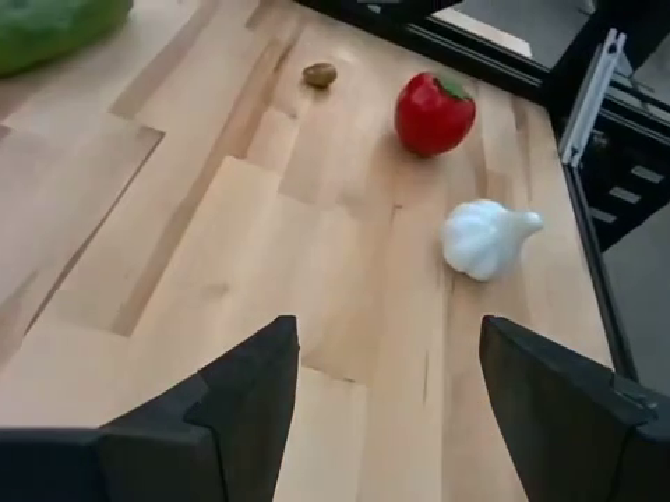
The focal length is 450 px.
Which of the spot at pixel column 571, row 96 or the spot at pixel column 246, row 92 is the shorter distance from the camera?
The spot at pixel column 246, row 92
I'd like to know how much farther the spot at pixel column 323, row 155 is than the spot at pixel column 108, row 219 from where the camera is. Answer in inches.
3.8 inches
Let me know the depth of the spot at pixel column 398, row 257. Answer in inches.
12.8 inches
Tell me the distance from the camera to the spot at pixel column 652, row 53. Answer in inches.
136.8 inches
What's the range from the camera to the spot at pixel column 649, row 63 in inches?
138.5 inches
